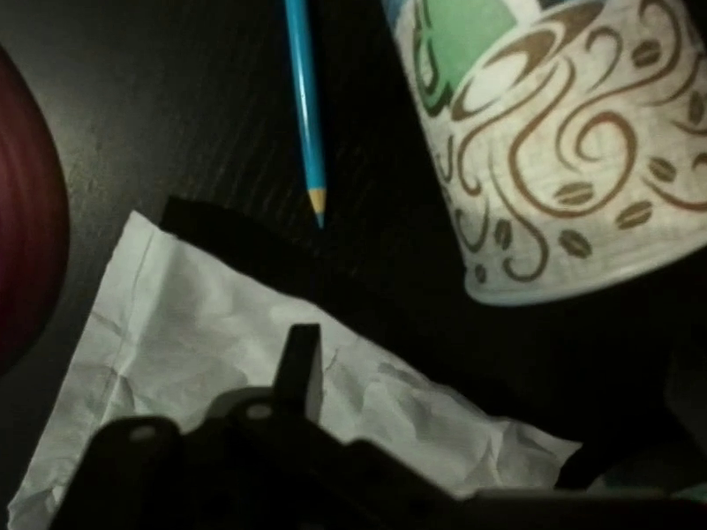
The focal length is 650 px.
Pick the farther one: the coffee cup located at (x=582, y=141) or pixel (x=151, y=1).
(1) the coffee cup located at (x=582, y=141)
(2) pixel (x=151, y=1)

2

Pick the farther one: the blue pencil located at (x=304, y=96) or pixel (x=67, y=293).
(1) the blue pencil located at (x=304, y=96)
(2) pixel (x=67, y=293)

2

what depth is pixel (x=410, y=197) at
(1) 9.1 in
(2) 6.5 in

1

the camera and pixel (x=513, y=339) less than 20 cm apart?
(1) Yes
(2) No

2

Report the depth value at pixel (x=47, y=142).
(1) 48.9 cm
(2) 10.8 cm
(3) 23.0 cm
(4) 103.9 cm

3

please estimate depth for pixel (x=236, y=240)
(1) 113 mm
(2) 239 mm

2

